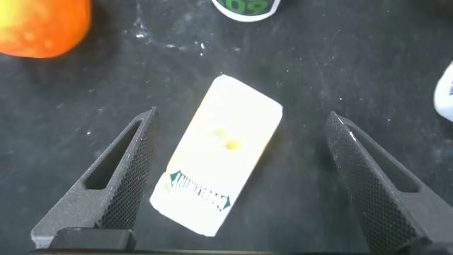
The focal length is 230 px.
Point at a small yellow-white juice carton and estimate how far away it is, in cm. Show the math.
Position in the image: (219, 163)
Edges: (178, 223), (253, 89)
Apparent size = sqrt((253 - 178)**2 + (223 - 89)**2) = 154 px
True size ~ 8.0 cm
Depth = focal length * true size / apparent size = 230 * 8.0 / 154 = 11.9 cm
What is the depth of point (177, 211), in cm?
12.0
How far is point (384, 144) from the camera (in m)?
0.156
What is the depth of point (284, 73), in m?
0.156
